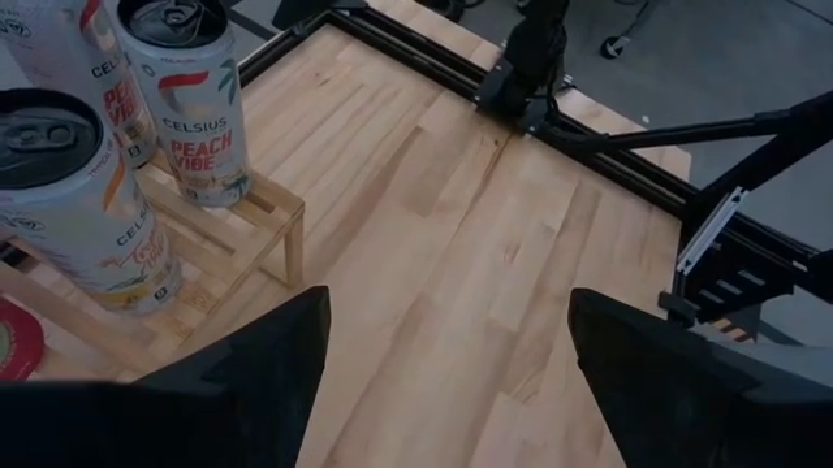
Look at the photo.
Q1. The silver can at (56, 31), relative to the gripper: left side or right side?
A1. Left.

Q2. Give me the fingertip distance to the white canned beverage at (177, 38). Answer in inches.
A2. 8.6 inches.

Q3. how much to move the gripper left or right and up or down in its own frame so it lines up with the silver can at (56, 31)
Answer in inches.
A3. 8.4 inches left, then 3.3 inches up.

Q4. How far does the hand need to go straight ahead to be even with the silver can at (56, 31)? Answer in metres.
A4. 0.163 metres.

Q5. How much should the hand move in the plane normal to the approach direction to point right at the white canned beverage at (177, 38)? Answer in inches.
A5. 5.5 inches left, then 3.1 inches up.

